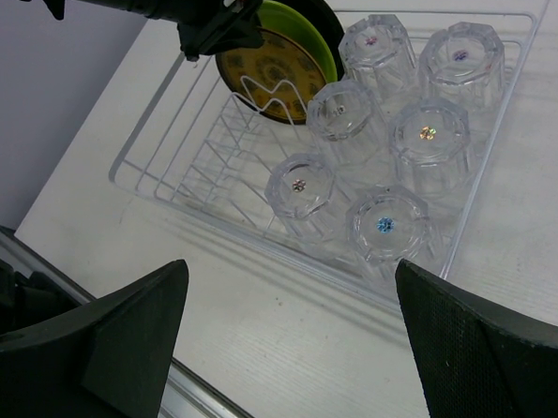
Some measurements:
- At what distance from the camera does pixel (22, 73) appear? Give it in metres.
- 0.697 metres
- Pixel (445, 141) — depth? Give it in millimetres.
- 280 millimetres
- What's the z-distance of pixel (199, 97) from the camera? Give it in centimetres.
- 60.3 centimetres
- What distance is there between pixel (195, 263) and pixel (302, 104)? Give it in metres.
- 0.240 metres
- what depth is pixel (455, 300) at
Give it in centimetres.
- 9.1 centimetres
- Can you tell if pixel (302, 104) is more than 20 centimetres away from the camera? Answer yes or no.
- Yes
